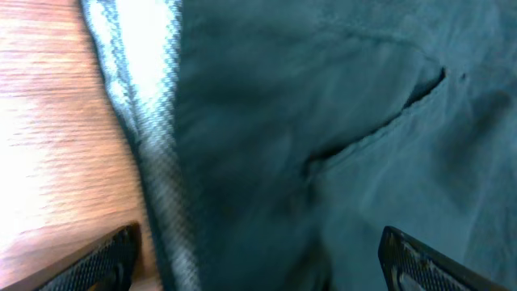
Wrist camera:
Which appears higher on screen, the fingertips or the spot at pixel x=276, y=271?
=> The fingertips.
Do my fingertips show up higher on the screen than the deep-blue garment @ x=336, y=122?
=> No.
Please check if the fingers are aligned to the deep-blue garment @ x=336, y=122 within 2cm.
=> No.
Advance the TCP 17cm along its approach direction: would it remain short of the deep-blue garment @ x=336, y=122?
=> No.
